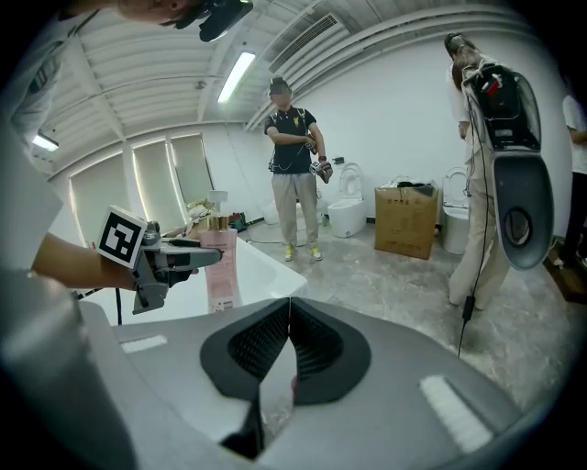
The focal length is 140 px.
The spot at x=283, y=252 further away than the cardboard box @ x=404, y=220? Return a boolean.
true
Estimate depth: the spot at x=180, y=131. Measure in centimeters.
198.1
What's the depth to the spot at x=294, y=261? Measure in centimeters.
144.7
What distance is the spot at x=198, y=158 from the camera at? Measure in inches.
92.7
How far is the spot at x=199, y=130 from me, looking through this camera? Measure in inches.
86.7
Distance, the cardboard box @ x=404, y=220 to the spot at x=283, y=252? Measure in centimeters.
130.2
